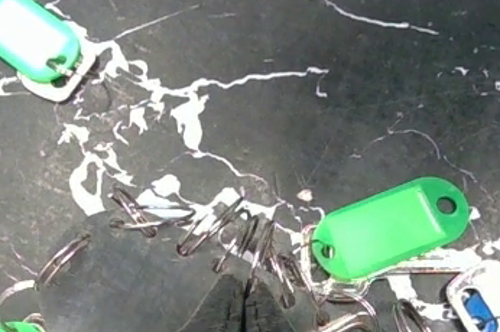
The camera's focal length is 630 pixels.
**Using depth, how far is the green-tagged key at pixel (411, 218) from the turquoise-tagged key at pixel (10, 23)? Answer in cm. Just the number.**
14.7

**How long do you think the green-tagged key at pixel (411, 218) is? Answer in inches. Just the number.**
1.9

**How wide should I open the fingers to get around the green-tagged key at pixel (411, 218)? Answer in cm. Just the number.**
2.1

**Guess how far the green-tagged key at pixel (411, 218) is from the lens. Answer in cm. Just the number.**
18.6

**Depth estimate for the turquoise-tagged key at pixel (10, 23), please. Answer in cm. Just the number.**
21.1

